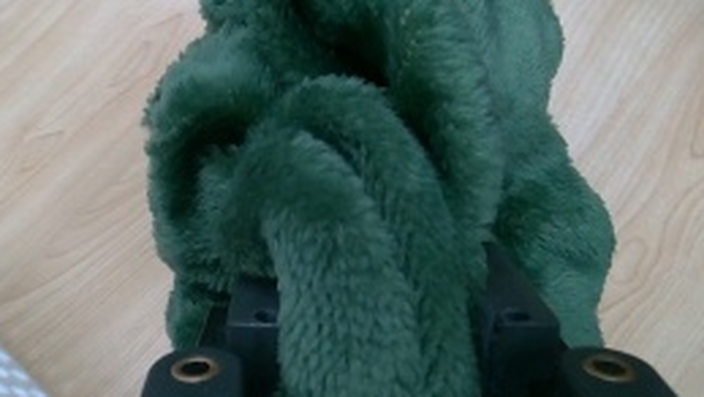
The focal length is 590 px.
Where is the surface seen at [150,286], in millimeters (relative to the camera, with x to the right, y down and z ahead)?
(-100, 44, 283)

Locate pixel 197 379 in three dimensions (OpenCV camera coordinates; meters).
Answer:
(-0.018, 0.021, 0.067)

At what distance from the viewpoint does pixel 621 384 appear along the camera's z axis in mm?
69

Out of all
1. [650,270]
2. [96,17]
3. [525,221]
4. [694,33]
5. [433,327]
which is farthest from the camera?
[96,17]

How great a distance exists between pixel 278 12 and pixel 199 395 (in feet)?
0.175

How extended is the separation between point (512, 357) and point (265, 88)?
4.9cm

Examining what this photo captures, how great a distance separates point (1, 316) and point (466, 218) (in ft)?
0.931

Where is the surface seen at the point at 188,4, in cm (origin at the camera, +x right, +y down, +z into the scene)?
(-9.7, -11.5, 34.9)

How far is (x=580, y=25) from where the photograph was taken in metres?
0.332

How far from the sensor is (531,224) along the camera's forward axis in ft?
0.333

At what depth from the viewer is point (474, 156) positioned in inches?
3.06

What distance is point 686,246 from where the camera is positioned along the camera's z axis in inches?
11.14

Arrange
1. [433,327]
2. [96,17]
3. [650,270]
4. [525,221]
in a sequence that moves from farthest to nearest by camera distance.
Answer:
[96,17] → [650,270] → [525,221] → [433,327]

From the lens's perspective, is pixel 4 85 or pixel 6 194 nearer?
pixel 6 194

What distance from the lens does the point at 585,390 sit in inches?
2.66

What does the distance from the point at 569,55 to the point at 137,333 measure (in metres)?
0.263

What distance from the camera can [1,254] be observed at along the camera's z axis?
293 millimetres

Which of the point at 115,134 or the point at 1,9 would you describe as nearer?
the point at 115,134

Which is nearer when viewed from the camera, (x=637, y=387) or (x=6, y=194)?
(x=637, y=387)

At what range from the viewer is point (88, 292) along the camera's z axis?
283 mm

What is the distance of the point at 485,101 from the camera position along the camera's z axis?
77mm

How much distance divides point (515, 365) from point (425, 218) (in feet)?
0.072
